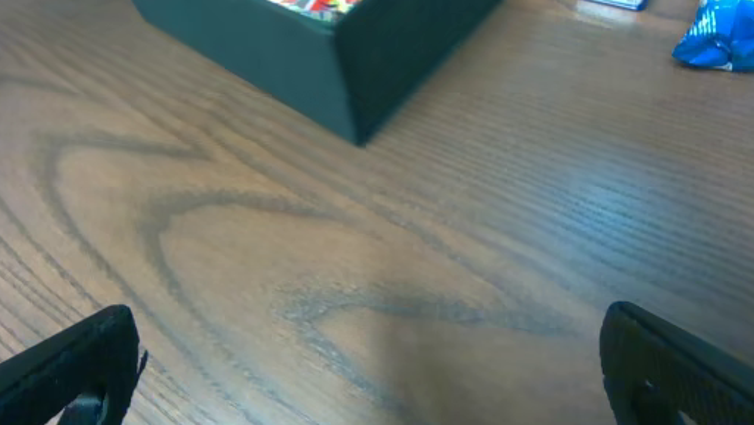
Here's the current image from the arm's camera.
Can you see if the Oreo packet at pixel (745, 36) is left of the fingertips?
No.
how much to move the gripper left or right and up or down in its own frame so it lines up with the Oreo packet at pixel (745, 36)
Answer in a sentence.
It's 182 mm to the right and 35 mm up in the gripper's frame.
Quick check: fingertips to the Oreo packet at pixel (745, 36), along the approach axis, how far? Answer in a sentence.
For the fingertips to be even with the Oreo packet at pixel (745, 36), the arm must advance 160 mm.
